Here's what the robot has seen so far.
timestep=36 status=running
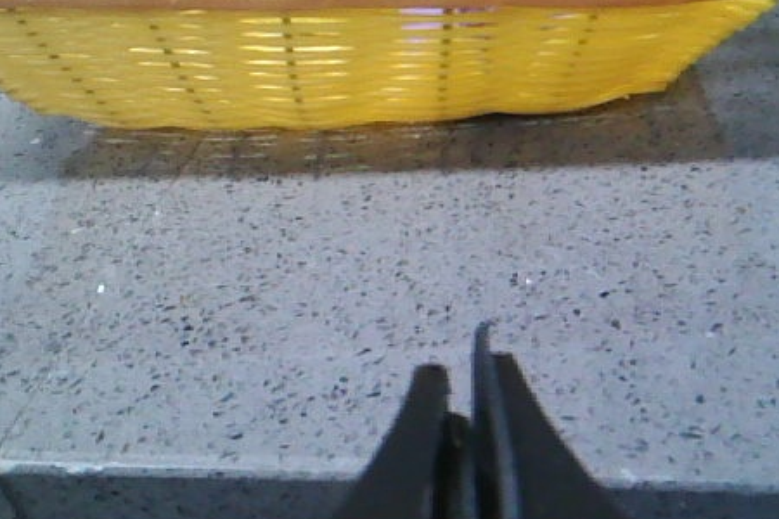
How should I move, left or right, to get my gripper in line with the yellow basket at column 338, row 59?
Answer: Left
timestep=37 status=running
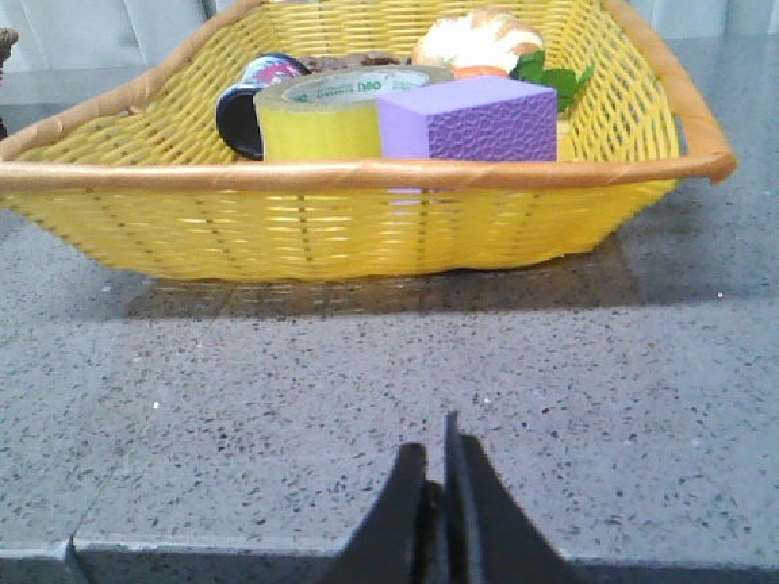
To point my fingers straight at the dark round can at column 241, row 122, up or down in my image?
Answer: Up
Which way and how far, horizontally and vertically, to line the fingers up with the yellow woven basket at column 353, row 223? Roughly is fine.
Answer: 0.03 metres left, 0.01 metres up
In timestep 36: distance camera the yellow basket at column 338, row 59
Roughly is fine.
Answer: 0.26 metres
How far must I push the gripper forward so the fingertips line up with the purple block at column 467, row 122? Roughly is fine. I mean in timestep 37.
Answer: 0.18 metres
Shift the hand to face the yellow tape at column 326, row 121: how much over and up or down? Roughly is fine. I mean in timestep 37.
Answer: 0.05 metres left, 0.04 metres up
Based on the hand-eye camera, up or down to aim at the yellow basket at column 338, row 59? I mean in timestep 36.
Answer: Up
